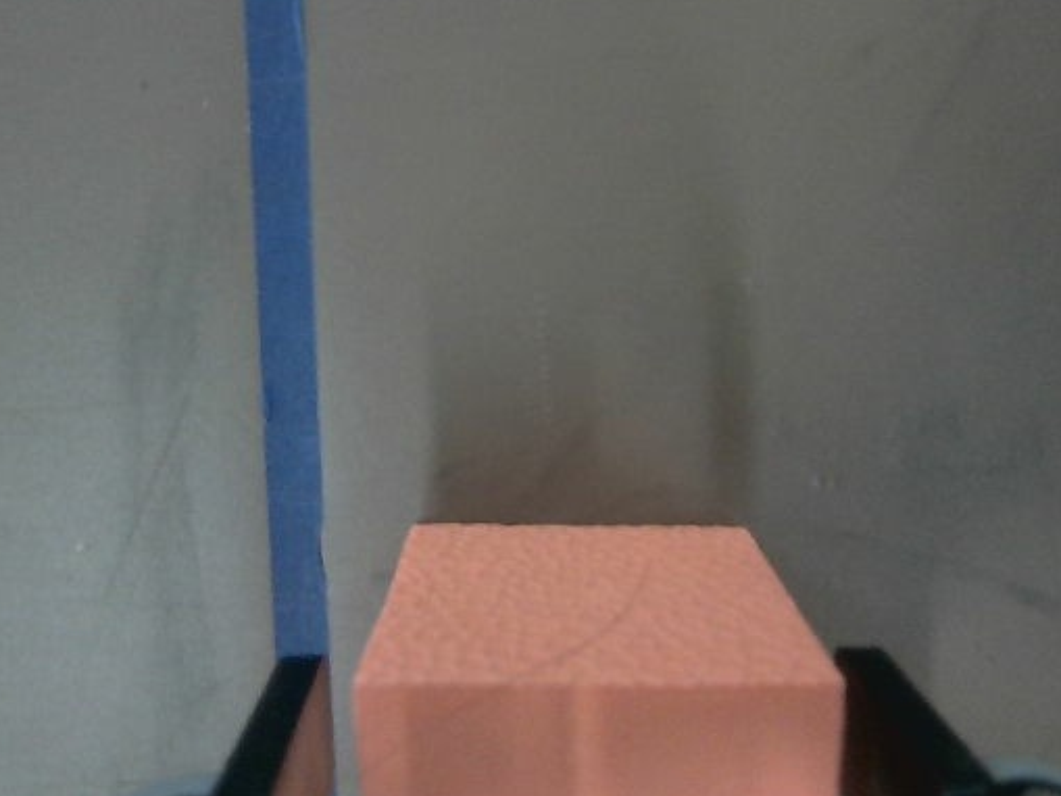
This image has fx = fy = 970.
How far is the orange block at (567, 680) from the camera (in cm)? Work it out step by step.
Physical span ≈ 5.8 cm
Edge pixels: (357, 680), (841, 680)
Span in the image = 841 - 357 = 484 px
Depth = focal length * physical span / span in the image = 970 * 5.8 / 484 = 11.6 cm
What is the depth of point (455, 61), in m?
0.164
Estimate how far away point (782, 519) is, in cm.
17.2
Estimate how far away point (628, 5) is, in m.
0.161
